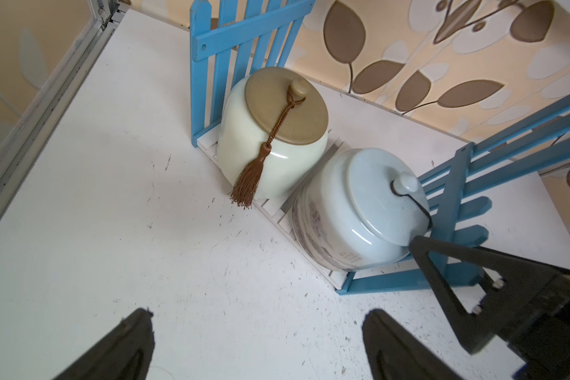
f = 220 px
**Question:** Please report the distance between the lens and the brown tassel near <250, 180>.
A. 119 mm B. 243 mm
**Answer:** B.

**Question:** Quick one: lateral offset from the jaws to the brown tassel near <250, 180>?
**Answer:** 10 mm to the left

